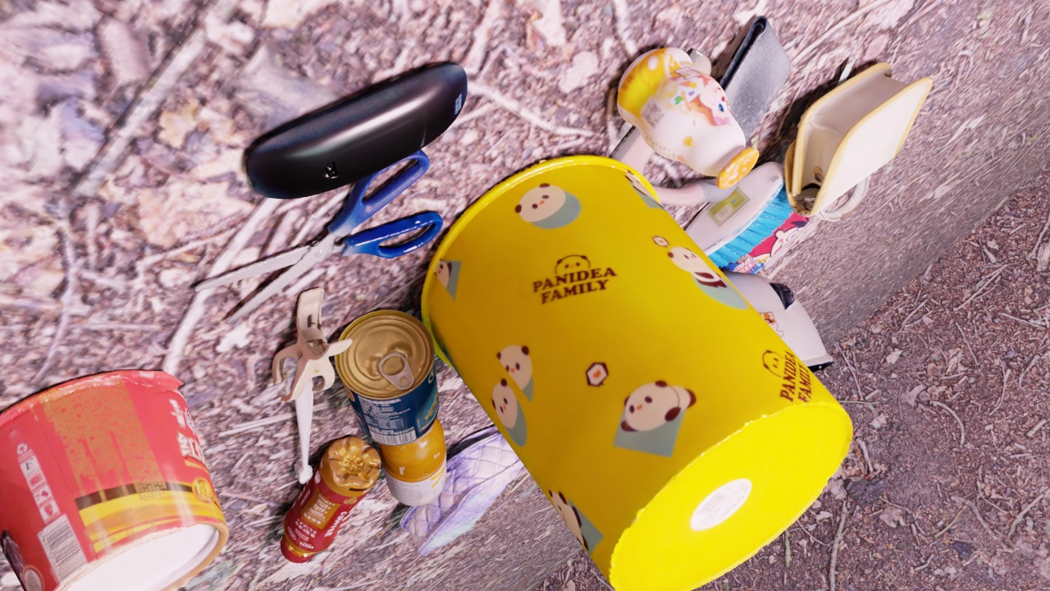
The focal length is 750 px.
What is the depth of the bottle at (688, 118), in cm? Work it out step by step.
Endpoints: (638, 57), (744, 176)
Real size ≈ 11.3 cm
Size in pixels = √((744 − 638)² + (176 − 57)²) = 159 px
Depth = focal length × real size / size in pixels = 750 × 11.3 / 159 = 53.3 cm
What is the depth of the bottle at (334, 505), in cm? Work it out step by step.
Endpoints: (365, 441), (290, 561)
Real size ≈ 14.5 cm
Size in pixels = √((365 − 290)² + (561 − 441)²) = 142 px
Depth = focal length × real size / size in pixels = 750 × 14.5 / 142 = 76.6 cm
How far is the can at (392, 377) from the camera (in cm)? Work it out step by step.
Endpoints: (386, 310), (386, 445)
Real size ≈ 11.1 cm
Size in pixels = 445 − 310 = 135 px
Depth = focal length × real size / size in pixels = 750 × 11.1 / 135 = 61.7 cm
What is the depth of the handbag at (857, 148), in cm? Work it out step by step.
Endpoints: (789, 202), (929, 77)
Real size ≈ 20.3 cm
Size in pixels = √((929 − 789)² + (202 − 77)²) = 188 px
Depth = focal length × real size / size in pixels = 750 × 20.3 / 188 = 81.0 cm
